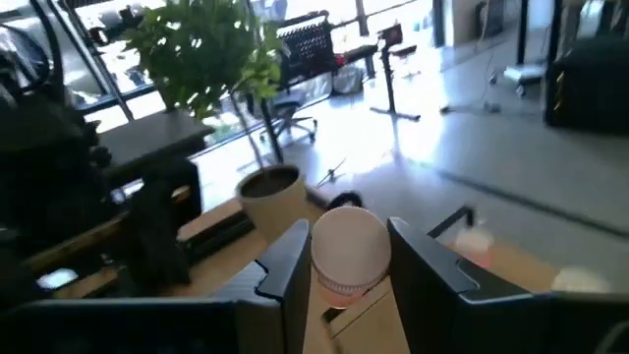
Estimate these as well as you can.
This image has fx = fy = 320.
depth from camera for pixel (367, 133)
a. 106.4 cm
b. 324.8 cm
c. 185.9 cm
b
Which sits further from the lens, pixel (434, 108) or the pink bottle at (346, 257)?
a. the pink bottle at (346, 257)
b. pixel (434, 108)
b
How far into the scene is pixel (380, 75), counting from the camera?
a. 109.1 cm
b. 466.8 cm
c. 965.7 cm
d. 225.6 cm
b
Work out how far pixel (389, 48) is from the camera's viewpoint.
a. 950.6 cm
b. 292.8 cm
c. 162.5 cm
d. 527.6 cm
b
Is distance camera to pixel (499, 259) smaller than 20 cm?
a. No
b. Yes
a
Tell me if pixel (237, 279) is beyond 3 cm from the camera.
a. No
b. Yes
b
